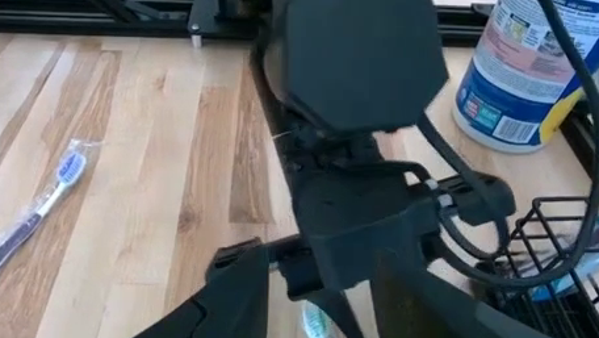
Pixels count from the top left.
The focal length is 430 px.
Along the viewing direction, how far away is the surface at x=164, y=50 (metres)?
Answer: Approximately 0.533 metres.
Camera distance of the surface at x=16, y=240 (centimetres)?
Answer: Estimated at 33.4 centimetres.
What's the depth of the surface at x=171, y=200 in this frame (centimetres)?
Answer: Around 37.9 centimetres.
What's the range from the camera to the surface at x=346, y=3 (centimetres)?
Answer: Its depth is about 15.6 centimetres.
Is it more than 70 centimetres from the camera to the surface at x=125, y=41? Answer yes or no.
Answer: no
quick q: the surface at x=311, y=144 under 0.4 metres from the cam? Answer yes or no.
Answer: yes
